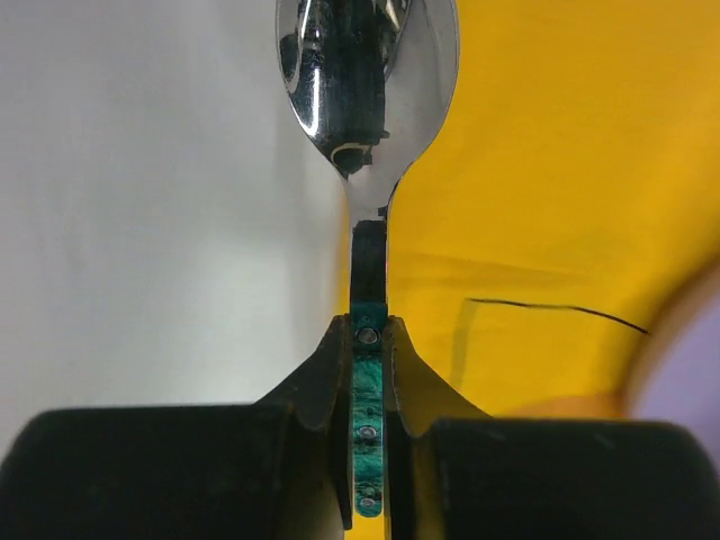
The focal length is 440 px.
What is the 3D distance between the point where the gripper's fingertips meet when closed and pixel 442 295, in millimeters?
50

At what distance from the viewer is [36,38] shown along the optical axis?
11.5 centimetres

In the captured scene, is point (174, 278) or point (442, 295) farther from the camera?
point (442, 295)

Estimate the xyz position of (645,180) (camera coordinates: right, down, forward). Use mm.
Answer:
(117, -38, 183)

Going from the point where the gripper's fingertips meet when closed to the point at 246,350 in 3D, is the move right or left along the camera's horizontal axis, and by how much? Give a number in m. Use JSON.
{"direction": "left", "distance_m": 0.050}

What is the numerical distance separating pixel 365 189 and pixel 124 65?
0.250 feet

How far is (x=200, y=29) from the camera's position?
12.3 cm

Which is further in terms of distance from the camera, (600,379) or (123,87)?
(600,379)

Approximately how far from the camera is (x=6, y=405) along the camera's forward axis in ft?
0.547

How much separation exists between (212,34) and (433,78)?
2.55 inches

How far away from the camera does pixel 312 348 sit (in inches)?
7.39

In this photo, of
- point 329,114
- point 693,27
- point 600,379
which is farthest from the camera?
point 600,379

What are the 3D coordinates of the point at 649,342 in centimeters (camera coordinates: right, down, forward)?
(15.6, 3.9, 23.9)

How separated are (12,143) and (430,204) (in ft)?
0.434

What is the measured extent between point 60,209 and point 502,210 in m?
0.155

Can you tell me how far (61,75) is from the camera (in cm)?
12.0

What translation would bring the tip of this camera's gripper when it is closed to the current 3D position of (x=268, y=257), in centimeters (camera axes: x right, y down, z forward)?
(-3.7, -2.4, 1.3)

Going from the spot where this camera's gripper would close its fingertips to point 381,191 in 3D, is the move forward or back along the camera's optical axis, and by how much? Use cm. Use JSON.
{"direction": "back", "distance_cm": 2.4}

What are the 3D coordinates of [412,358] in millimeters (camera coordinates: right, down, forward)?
(11, 21, 104)

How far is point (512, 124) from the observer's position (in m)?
0.156

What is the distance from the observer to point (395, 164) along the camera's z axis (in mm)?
121

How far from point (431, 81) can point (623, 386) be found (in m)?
0.228

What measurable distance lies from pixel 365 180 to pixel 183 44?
0.064 meters

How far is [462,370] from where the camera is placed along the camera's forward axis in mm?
214

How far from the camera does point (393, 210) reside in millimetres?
162

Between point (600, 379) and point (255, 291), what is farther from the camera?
point (600, 379)

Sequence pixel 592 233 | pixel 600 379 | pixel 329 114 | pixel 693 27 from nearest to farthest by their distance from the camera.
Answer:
pixel 329 114 < pixel 693 27 < pixel 592 233 < pixel 600 379
